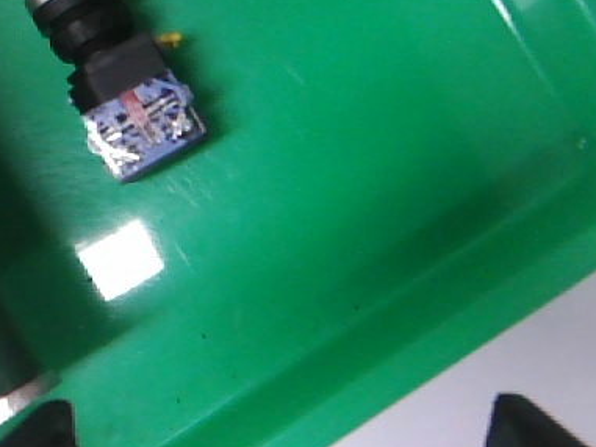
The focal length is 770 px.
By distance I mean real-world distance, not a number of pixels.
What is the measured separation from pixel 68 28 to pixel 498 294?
0.16m

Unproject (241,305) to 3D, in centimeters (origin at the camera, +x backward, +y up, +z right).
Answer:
(-27.7, -3.0, -2.0)

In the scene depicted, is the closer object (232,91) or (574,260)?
(574,260)

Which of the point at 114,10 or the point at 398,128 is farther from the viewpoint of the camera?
the point at 398,128

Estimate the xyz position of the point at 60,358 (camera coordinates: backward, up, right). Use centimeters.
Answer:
(-27.0, -4.8, -8.4)

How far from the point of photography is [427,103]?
0.28 meters

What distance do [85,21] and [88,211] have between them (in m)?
0.07

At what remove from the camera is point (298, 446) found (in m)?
0.24

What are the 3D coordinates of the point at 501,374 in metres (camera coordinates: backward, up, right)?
(-0.284, -0.056, 0.075)

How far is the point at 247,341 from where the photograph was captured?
27.6 cm

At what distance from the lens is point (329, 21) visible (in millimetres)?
280

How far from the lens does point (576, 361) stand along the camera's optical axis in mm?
286

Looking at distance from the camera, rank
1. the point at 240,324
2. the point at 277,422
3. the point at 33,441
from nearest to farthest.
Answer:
1. the point at 33,441
2. the point at 277,422
3. the point at 240,324

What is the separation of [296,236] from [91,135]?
0.262ft

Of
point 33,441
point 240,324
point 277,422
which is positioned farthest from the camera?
point 240,324

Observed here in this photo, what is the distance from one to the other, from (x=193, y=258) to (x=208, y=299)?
0.62 inches

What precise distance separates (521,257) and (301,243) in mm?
76

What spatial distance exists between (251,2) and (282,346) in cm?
12.4

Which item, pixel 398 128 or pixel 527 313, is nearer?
pixel 527 313

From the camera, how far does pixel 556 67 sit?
10.93 inches

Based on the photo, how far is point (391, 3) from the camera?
0.924ft

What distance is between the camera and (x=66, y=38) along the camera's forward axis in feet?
0.81

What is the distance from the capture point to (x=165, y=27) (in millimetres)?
275
